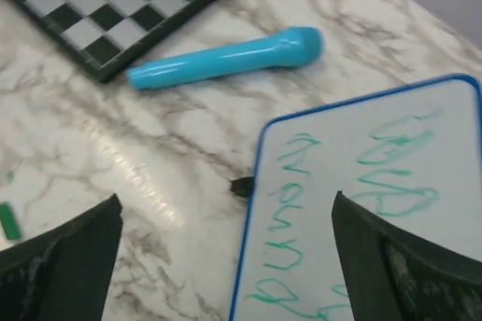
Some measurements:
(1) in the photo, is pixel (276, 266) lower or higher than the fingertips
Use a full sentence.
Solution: In the photo, pixel (276, 266) appears lower than the fingertips.
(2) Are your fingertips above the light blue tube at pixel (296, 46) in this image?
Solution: No.
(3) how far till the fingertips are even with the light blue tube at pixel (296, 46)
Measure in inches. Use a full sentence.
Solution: Looking down the gripper's axis, the fingertips are behind the light blue tube at pixel (296, 46) by 11.9 in.
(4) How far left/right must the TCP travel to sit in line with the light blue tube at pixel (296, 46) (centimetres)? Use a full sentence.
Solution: Measured sideways from the fingers, the position of the light blue tube at pixel (296, 46) is 7.3 cm to the right.
